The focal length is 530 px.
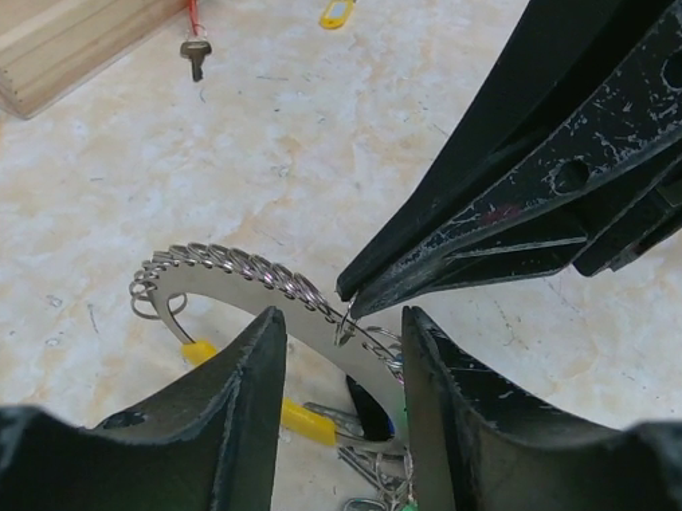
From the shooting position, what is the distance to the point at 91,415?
24.6cm

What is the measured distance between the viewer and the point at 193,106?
381 millimetres

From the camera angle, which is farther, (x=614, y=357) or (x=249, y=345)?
(x=614, y=357)

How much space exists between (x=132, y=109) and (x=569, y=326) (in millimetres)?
324

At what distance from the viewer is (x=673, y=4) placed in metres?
0.102

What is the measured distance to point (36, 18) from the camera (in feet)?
1.146

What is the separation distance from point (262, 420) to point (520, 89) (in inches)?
3.94

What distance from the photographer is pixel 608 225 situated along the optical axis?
0.155 m

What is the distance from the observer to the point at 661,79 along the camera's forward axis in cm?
10.7

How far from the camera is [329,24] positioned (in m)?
0.452

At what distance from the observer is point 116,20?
0.392m

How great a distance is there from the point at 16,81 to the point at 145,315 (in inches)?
7.81

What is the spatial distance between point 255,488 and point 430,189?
0.298ft

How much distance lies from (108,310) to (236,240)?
0.261ft

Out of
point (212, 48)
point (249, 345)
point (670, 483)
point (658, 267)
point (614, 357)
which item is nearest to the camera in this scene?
point (670, 483)

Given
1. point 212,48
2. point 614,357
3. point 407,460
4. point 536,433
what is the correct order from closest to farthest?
point 536,433
point 407,460
point 614,357
point 212,48

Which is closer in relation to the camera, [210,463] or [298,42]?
[210,463]

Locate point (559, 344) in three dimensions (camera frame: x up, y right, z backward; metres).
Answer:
(-0.047, 0.115, -0.277)

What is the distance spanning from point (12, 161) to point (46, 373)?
0.534 ft

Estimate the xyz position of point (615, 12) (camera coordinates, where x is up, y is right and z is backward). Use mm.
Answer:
(52, 58, -110)

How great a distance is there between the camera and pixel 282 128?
1.215ft

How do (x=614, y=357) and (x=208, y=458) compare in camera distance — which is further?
(x=614, y=357)

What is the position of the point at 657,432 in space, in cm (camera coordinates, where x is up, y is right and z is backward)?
(-1.1, 2.0, -3.3)
